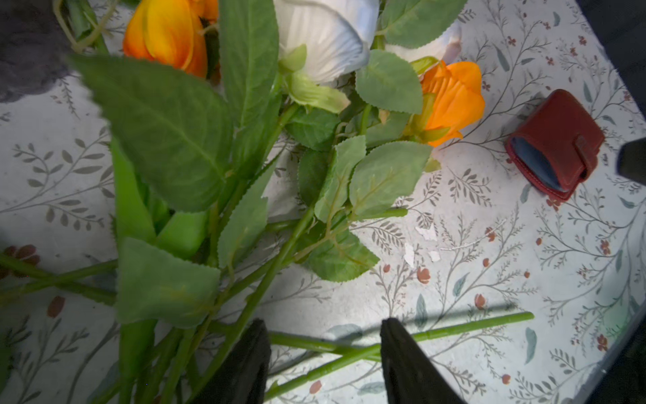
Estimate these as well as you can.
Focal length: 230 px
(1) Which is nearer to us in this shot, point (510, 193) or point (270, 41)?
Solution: point (270, 41)
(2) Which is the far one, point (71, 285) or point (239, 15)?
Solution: point (71, 285)
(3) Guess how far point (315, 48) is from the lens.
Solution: 0.105 m
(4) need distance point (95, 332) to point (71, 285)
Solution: 0.026 m
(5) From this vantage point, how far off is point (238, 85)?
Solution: 0.085 m
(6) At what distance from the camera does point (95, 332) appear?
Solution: 0.119 m
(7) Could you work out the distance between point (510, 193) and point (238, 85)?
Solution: 0.254 m
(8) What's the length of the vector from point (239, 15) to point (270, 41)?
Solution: 0.016 m
